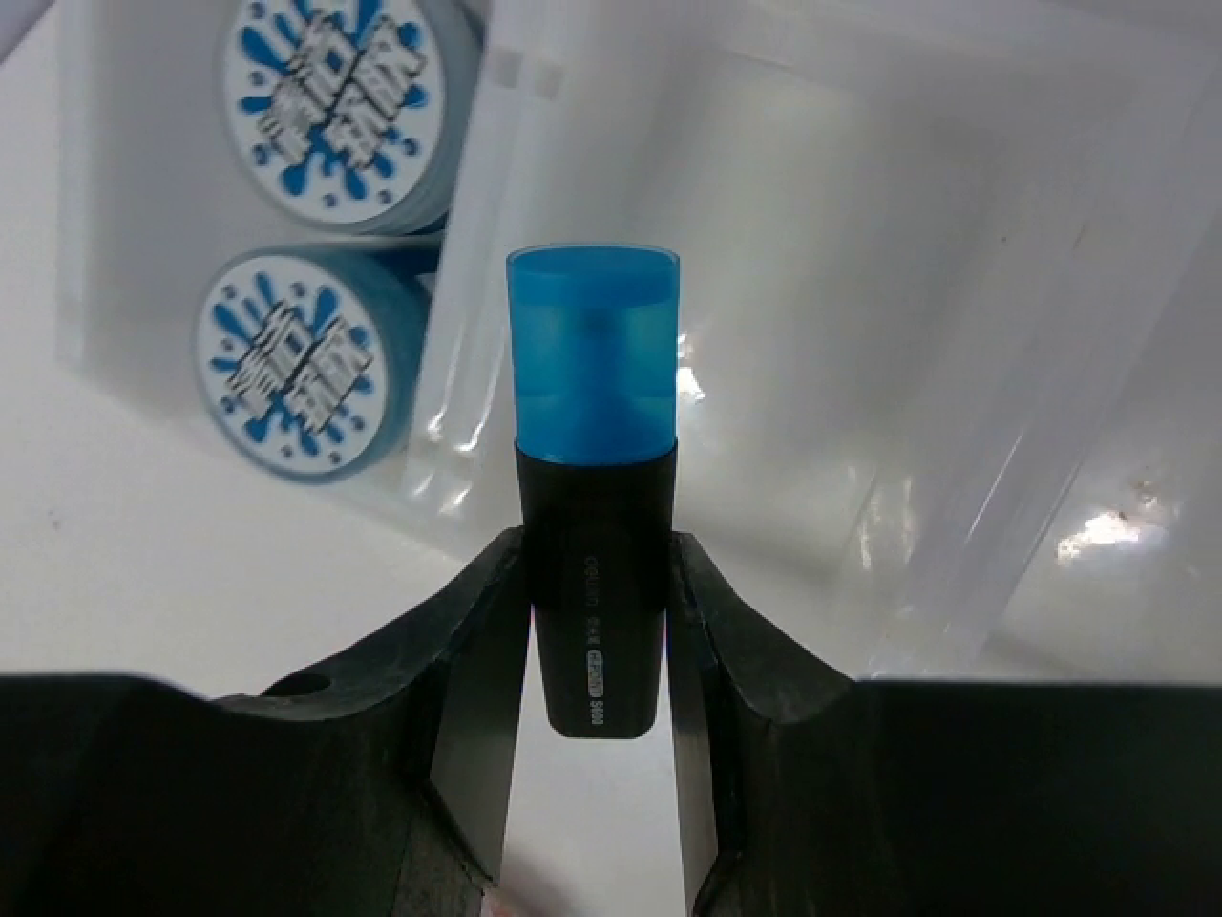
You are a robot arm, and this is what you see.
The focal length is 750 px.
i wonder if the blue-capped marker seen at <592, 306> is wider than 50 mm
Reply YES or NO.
NO
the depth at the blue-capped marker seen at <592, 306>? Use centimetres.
about 11.0 cm
